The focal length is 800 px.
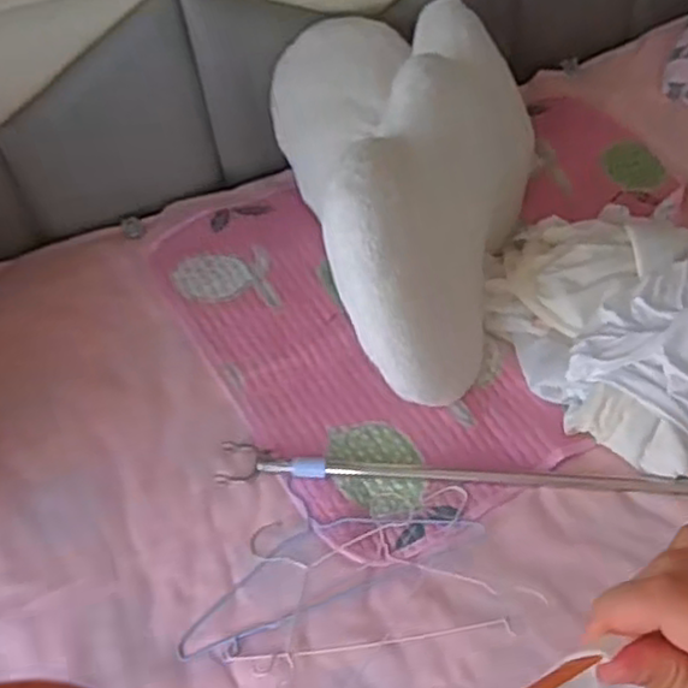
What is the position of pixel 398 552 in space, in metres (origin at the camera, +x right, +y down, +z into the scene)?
(0.069, 0.261, 0.980)

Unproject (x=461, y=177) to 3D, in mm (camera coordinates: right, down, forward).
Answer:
(168, -223, 1146)

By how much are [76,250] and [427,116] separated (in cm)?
59.8

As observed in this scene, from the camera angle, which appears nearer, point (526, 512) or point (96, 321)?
point (526, 512)

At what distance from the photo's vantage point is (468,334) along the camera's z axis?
113.0cm

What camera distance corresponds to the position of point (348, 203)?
0.963 meters

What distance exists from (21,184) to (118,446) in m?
0.497

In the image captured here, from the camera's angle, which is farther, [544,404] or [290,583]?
[544,404]

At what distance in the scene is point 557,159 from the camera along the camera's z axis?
1.445m

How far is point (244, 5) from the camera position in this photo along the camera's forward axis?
1.341m

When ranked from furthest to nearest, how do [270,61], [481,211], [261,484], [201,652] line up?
1. [270,61]
2. [481,211]
3. [261,484]
4. [201,652]

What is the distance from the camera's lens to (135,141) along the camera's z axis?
55.57 inches

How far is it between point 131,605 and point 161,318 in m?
0.441

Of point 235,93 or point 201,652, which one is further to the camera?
point 235,93

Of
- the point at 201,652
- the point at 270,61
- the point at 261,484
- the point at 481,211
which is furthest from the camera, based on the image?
the point at 270,61

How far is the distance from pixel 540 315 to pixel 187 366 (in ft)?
1.637

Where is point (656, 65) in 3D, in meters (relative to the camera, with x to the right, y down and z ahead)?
(0.611, -0.533, 1.586)

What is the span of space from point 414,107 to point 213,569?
2.035 feet

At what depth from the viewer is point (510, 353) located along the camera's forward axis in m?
1.162

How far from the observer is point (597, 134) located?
149.8 cm

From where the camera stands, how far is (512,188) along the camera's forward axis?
1275 mm

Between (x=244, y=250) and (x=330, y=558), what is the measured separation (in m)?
0.551

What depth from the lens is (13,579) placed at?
3.232 feet
